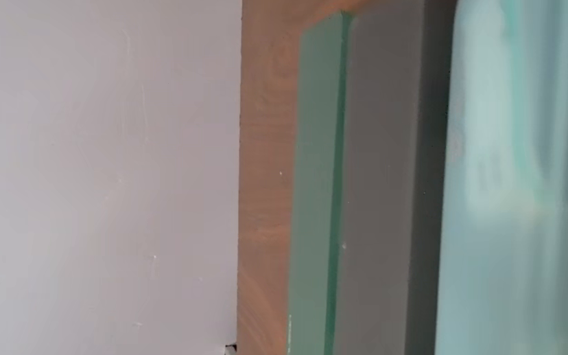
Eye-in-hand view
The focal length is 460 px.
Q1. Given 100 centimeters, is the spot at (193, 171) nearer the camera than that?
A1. Yep

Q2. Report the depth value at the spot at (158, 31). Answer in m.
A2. ~0.646 meters

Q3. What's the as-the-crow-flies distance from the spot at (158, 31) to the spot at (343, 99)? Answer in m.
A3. ~0.456 meters

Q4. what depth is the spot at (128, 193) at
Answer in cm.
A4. ~65.4 centimeters

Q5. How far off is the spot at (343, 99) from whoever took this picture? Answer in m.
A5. ~0.240 meters

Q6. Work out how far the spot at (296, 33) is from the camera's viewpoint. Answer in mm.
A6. ~405 millimeters

